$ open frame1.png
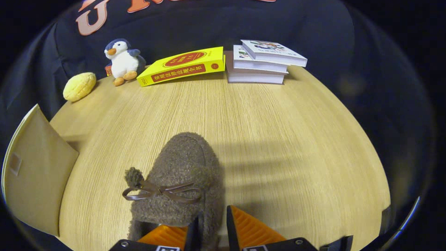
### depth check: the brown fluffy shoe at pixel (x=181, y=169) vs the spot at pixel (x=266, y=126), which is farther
The spot at pixel (x=266, y=126).

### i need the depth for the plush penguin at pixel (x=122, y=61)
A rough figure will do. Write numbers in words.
Forty-two centimetres.

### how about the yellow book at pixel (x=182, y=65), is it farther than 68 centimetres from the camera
No.

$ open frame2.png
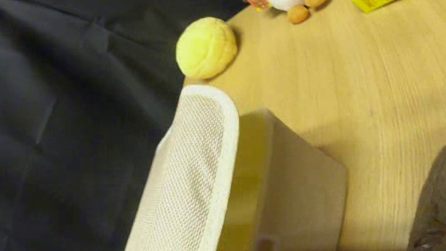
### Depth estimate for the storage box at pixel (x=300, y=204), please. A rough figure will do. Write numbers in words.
Twenty-three centimetres.

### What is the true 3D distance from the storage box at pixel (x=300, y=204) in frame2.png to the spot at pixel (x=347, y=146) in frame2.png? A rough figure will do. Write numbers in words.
Eighteen centimetres.

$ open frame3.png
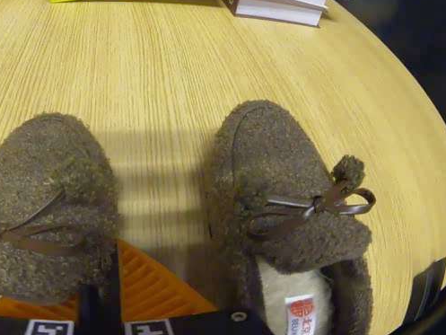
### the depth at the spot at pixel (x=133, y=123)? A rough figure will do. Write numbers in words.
Twenty-three centimetres.

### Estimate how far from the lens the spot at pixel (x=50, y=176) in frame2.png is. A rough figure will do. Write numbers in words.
Eighty-two centimetres.

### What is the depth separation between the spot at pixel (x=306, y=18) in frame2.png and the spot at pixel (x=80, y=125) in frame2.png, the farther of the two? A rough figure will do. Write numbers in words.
Forty-one centimetres.

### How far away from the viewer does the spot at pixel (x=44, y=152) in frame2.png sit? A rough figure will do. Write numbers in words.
Eighty-two centimetres.

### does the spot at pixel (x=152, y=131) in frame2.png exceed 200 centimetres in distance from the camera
No.

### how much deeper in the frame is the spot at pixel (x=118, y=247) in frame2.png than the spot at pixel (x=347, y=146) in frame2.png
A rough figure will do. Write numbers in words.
Fifty-three centimetres.

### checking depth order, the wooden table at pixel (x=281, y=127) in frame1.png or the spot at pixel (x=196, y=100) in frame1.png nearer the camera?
The wooden table at pixel (x=281, y=127) in frame1.png.

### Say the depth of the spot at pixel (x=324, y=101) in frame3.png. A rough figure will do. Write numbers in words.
Thirty-two centimetres.

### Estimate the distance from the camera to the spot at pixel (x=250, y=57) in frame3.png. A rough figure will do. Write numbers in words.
Thirty-two centimetres.

